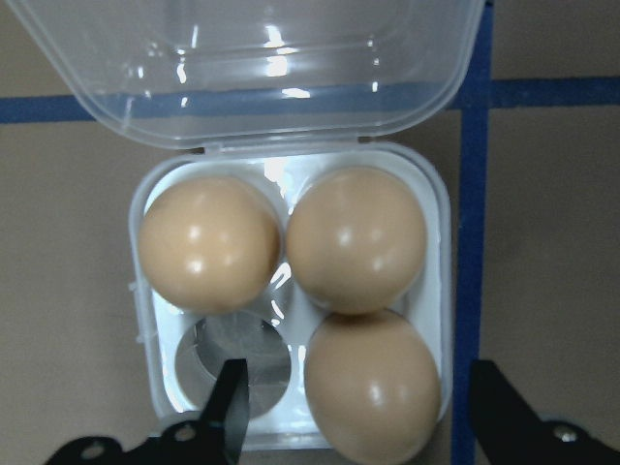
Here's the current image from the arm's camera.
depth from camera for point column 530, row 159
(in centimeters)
approximately 16.8 cm

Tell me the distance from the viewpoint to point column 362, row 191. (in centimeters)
approximately 12.3 cm

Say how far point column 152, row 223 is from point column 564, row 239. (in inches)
approximately 5.9 in

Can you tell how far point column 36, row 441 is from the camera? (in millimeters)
approximately 198 mm

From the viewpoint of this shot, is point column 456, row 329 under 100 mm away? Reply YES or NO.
NO

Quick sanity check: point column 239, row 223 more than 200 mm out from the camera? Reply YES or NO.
NO

